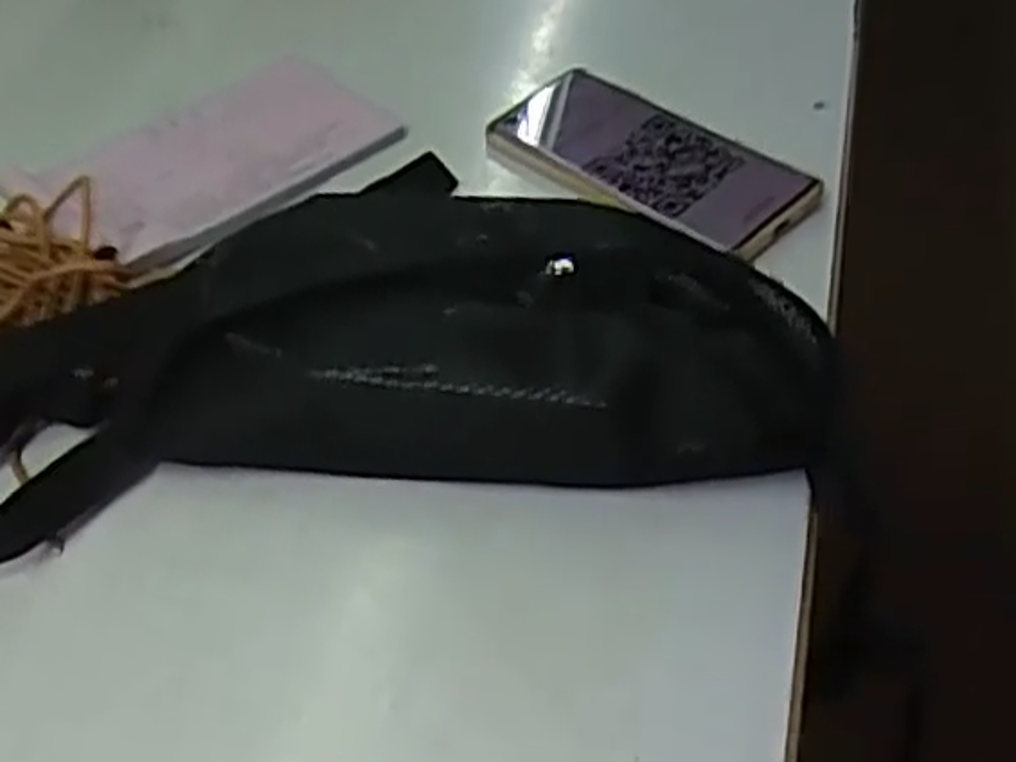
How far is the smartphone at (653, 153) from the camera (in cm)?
59.2
